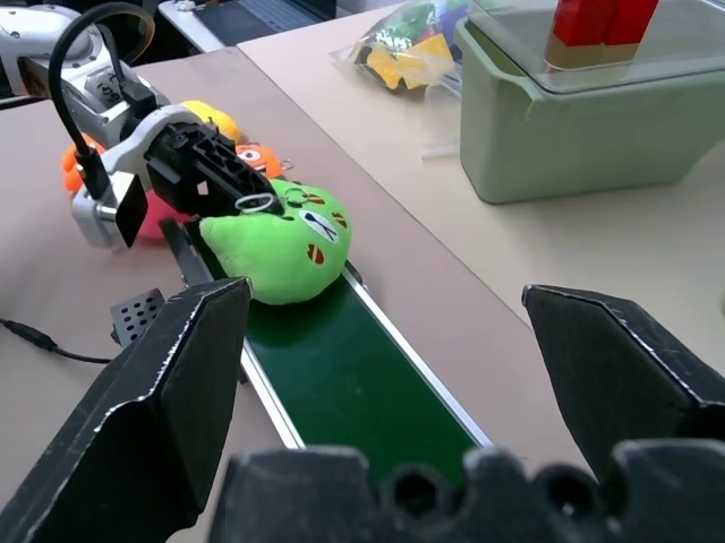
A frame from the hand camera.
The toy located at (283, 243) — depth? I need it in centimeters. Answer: Estimated at 28.8 cm.
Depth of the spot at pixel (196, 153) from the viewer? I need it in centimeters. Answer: 31.2 cm, roughly.
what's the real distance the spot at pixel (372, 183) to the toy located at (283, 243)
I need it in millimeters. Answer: About 220 mm apart.
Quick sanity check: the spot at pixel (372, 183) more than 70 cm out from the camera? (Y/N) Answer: N
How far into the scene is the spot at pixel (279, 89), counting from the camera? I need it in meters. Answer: Roughly 0.620 m.
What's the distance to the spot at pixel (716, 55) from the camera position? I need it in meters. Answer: The depth is 0.344 m.
